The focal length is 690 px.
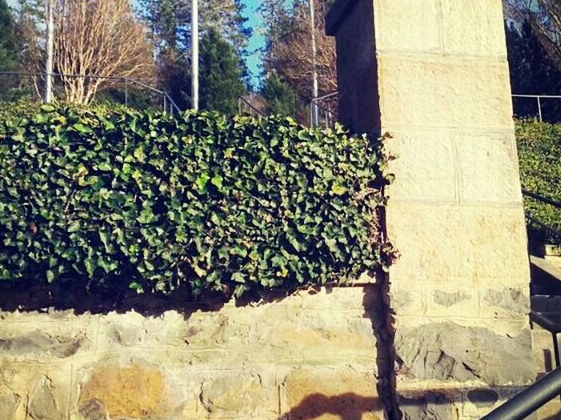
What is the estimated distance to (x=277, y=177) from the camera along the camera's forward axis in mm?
3593

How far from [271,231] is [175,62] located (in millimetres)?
20949

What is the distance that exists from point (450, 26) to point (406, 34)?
0.88 feet

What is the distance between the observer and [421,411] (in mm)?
3427

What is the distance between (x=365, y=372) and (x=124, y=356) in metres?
1.21

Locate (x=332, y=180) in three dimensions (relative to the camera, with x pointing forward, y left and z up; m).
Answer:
(3.60, -0.27, 0.16)

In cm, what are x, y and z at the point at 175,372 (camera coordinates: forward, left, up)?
(352, 51, -80)

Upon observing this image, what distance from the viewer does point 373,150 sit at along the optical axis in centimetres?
367

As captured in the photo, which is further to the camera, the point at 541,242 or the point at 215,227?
the point at 541,242

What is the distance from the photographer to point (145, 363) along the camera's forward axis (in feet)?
11.6

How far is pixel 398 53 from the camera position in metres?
3.67

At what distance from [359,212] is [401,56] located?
34.9 inches

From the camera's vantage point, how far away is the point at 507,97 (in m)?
3.71

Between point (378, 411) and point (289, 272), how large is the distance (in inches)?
32.4

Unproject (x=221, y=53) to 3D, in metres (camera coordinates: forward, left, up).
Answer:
(19.28, 1.67, 4.43)

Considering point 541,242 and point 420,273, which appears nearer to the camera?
point 420,273

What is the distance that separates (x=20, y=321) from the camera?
3.55 metres

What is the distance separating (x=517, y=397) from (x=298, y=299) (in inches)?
79.8

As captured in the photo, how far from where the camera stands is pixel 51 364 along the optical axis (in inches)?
138

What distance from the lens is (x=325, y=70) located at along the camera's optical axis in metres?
23.2
